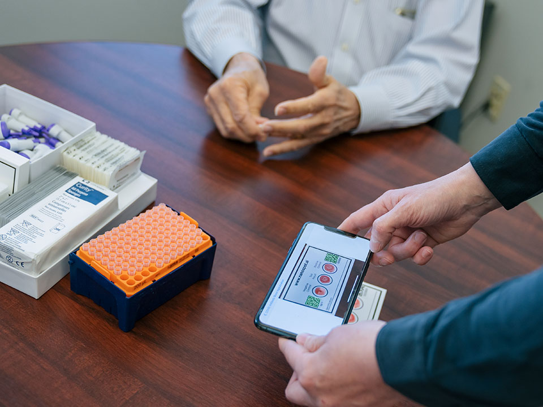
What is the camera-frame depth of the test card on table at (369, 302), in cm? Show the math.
Opposite edges: (368, 283), (353, 323)
Actual size across the view ≈ 6.1 cm
Size in pixels = sqrt((368 - 353)^2 + (323 - 283)^2) = 43 px
Focal length ≈ 540 px
Depth = focal length * actual size / size in pixels = 540 * 6.1 / 43 = 76.6 cm
